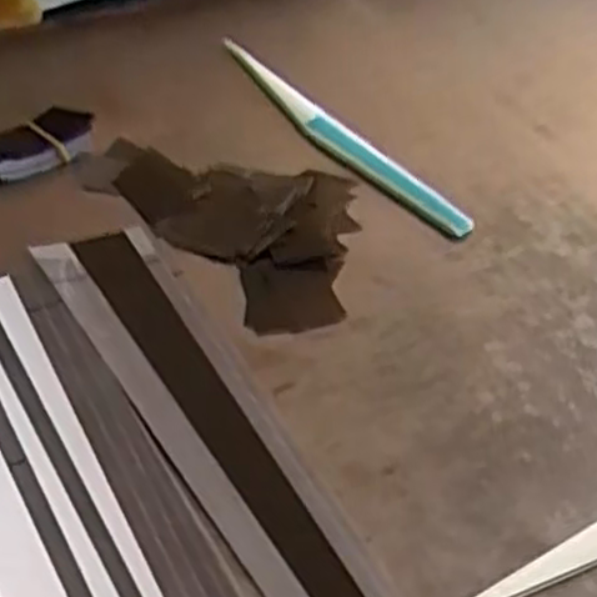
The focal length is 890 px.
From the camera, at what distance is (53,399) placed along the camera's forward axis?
647mm

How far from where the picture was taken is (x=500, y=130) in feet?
3.277

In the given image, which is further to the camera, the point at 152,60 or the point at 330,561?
the point at 152,60

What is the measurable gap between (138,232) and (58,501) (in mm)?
294

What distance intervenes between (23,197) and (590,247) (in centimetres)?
52.1

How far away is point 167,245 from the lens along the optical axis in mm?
786

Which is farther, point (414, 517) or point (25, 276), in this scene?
point (25, 276)

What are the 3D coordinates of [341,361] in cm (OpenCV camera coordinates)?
(3.3, 5.0, 69.1)

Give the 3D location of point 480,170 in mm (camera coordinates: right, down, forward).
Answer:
(199, -137, 996)

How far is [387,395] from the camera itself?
2.152 feet

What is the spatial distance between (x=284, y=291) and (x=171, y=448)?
7.55 inches

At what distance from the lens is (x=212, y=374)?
67.4 centimetres

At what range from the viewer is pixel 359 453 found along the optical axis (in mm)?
621

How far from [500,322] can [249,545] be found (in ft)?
0.964

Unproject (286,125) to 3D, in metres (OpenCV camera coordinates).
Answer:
(-0.011, -0.174, 0.953)

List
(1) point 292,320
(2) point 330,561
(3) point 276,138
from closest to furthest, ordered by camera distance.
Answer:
(2) point 330,561 → (1) point 292,320 → (3) point 276,138

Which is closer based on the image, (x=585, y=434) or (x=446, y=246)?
(x=585, y=434)

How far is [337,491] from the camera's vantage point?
23.54 inches

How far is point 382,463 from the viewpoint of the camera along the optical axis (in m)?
0.614

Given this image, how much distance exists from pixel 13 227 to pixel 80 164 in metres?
0.087

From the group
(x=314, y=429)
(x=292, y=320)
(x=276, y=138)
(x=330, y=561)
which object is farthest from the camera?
(x=276, y=138)

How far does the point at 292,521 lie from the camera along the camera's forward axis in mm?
573

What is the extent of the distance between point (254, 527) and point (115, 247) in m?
0.315
